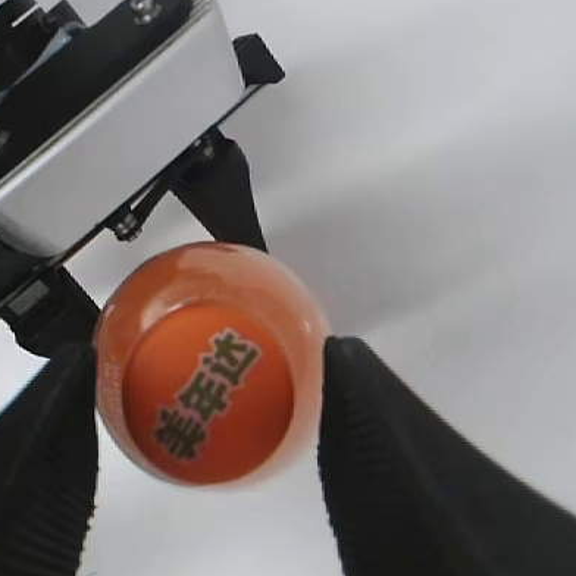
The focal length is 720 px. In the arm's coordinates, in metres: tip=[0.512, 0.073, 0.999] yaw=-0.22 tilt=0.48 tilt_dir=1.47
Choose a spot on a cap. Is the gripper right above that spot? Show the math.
Cap: at (207, 390)
Where the gripper would land: (211, 396)
Error right in the image: about 0.000 m
Error up in the image: about 0.002 m
Image right, in the arm's axes = (cos(yaw), sin(yaw)) = (cos(-0.22), sin(-0.22)) = (0.976, -0.218)
Image up, in the arm's axes = (-sin(yaw), cos(yaw)) = (0.218, 0.976)
Move = error right * image right + error up * image up = 0.000 * (0.976, -0.218) + 0.002 * (0.218, 0.976) = (0.000, 0.002) m
Goal = tip + move = (0.512, 0.073) + (0.000, 0.002) = (0.512, 0.075) m
Length of the move = sqrt(0.000^2 + 0.002^2) = 0.002 m
Lined up (within 0.02 m)? 0.002 < 0.02, so yes
